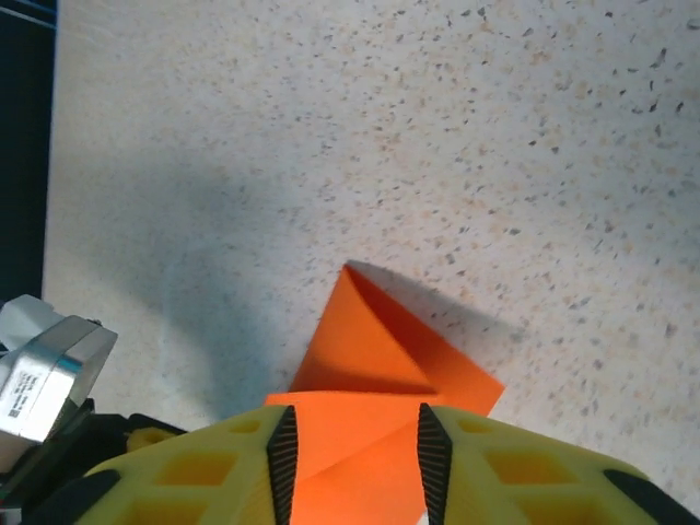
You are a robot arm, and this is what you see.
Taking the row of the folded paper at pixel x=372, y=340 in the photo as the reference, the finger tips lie below it.
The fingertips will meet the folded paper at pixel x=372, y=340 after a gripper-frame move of 0.8cm to the right, 4.4cm down and 9.2cm forward.
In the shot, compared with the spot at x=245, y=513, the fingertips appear higher.
